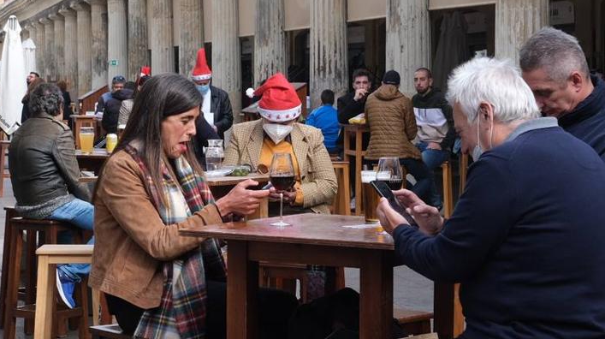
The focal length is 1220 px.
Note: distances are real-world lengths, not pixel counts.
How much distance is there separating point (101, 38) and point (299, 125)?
32204mm

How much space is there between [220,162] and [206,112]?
6.06m

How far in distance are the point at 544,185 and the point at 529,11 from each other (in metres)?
11.1

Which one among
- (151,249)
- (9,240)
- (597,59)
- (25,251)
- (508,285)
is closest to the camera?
(508,285)

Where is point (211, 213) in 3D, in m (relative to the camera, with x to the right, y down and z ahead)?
(-0.34, 0.17, 4.55)

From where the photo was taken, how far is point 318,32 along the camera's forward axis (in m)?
20.3

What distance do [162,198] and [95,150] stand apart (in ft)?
18.7

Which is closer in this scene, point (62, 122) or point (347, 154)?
point (62, 122)

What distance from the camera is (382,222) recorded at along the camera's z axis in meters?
4.09

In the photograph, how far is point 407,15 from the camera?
1722 centimetres

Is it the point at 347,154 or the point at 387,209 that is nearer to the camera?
the point at 387,209

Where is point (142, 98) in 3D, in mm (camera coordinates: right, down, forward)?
(-626, -279, 4731)

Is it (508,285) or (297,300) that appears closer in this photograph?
(508,285)

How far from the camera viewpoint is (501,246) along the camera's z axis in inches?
144

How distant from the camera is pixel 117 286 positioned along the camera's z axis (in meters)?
4.56

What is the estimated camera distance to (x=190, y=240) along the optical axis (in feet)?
14.7

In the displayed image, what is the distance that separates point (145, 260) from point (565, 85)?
5.88ft

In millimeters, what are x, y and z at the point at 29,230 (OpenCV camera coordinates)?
(-1733, 389, 7676)

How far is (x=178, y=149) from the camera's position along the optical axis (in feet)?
15.5

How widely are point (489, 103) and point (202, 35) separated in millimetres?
24868

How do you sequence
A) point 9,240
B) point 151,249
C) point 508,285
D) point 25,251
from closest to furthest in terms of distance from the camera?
point 508,285 < point 151,249 < point 9,240 < point 25,251

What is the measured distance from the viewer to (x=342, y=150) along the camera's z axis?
50.2 feet

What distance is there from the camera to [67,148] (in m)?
7.75
